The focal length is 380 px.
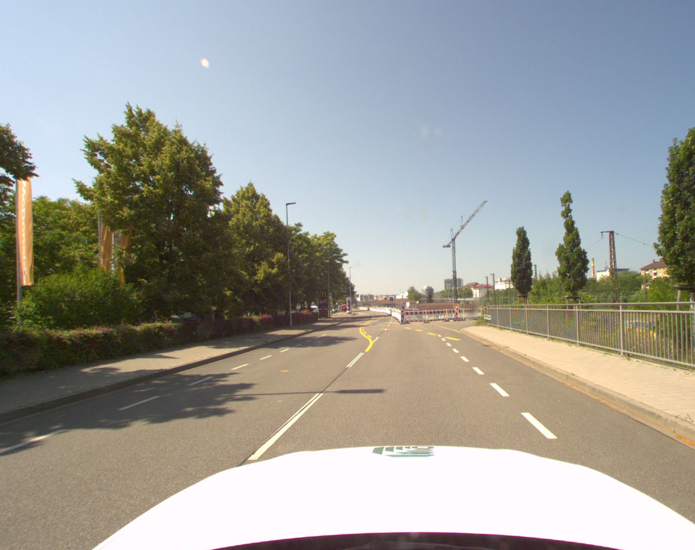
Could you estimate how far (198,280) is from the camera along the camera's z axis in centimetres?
1929

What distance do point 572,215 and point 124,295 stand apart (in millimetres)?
18725

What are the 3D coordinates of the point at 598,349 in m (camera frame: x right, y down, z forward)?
(7.10, 2.06, 9.64)

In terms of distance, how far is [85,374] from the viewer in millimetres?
9993

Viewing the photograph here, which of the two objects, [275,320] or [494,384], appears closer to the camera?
[494,384]

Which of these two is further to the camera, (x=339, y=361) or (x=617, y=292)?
(x=617, y=292)

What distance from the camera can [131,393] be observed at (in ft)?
26.8

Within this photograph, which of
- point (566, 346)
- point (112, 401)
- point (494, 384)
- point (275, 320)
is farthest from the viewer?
point (275, 320)

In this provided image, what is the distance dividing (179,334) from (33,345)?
6202 mm

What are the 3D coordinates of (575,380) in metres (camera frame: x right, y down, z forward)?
(4.30, 1.95, 6.47)

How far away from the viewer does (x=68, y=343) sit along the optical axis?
11.4m

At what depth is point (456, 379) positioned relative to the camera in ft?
24.3

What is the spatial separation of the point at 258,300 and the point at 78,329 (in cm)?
1837

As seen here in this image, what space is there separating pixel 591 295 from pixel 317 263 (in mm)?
34465

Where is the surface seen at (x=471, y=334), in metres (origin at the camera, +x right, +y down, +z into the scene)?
(6.17, 2.87, 17.78)

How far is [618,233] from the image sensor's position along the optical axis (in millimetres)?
43058

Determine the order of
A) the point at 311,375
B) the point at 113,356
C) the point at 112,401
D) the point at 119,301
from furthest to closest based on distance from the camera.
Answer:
the point at 119,301, the point at 113,356, the point at 311,375, the point at 112,401

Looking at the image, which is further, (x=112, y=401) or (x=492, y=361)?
(x=492, y=361)

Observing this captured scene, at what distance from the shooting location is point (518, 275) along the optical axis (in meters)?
22.3

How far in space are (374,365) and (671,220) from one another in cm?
853

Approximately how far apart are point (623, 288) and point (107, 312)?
50803 mm

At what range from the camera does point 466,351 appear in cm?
1180

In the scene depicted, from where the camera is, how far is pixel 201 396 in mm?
7324
